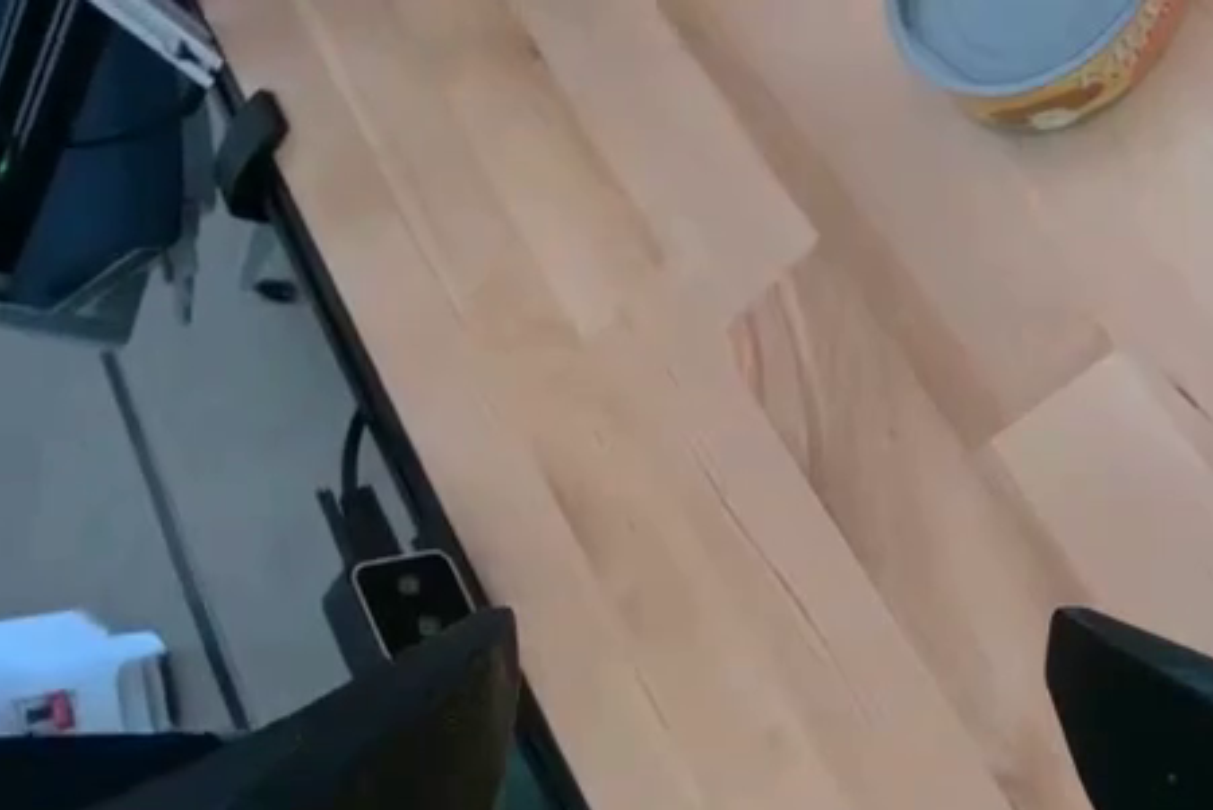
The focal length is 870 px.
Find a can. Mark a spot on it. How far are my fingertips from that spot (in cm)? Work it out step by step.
Where the fingertips would meet: pixel (798, 640), depth: about 10.9 cm
Can: pixel (1034, 63), depth: about 19.9 cm
Ahead = object depth - fingertip depth = 19.9 - 10.9 = 9.0 cm
Right of the fingertips: about 6.3 cm
Down from the fingertips: about -11.7 cm
Distance = sqrt(ahead^2 + right^2 + down^2) = sqrt(9.0^2 + 6.3^2 + (-11.7)^2) = 16.0 cm
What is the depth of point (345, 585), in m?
0.316
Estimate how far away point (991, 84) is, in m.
0.201
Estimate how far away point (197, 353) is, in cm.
211.0
